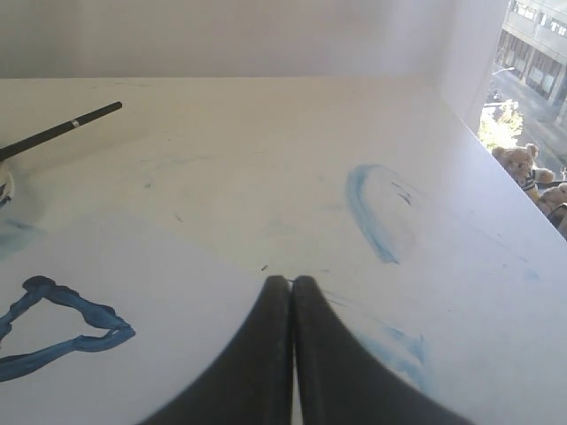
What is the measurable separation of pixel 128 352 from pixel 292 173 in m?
0.254

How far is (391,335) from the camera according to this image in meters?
0.305

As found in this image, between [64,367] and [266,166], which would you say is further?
[266,166]

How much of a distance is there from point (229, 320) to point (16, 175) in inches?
11.64

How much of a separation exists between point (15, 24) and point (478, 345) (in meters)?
0.780

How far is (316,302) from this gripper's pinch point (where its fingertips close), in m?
0.021

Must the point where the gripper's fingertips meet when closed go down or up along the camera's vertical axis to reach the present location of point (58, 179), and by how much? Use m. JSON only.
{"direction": "up", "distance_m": 0.048}

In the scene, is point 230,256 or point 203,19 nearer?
point 230,256

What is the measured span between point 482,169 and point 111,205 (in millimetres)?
402

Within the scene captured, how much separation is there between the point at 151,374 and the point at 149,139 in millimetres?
323

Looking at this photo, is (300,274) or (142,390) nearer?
(142,390)

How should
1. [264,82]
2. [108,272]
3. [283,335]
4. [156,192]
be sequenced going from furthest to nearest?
[264,82] > [156,192] > [108,272] > [283,335]

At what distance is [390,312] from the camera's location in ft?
1.057

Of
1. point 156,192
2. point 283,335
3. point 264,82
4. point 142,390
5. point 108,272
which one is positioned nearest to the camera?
point 283,335

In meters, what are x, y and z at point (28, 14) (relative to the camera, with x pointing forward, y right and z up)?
(0.691, -0.399, 0.280)

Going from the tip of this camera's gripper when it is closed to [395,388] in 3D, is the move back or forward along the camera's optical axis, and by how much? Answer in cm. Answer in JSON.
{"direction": "back", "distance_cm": 5.1}

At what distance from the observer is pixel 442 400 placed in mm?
267

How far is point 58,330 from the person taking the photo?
0.298m

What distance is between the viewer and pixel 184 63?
0.752 meters

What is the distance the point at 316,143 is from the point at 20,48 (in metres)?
0.534

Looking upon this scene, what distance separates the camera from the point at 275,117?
59.9 cm

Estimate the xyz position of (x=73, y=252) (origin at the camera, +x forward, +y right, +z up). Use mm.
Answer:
(362, -171, -49)

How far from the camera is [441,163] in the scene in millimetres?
509

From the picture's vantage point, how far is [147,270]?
1.140 ft

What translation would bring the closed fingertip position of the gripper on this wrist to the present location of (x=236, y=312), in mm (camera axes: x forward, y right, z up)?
(197, -34, -53)

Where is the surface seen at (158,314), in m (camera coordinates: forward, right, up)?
(0.312, -0.088, -0.087)

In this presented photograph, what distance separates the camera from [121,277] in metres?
0.340
